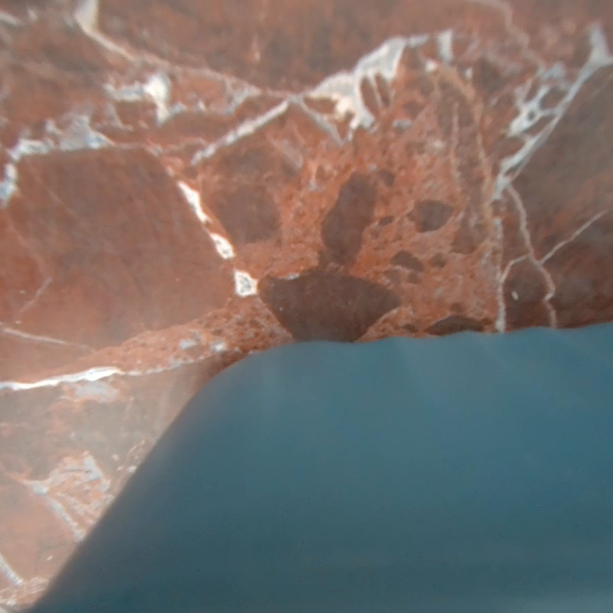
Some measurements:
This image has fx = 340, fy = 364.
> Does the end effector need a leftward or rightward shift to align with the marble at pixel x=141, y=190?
Left
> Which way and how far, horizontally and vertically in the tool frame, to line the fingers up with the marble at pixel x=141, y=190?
Left: 0.040 m, up: 0.075 m
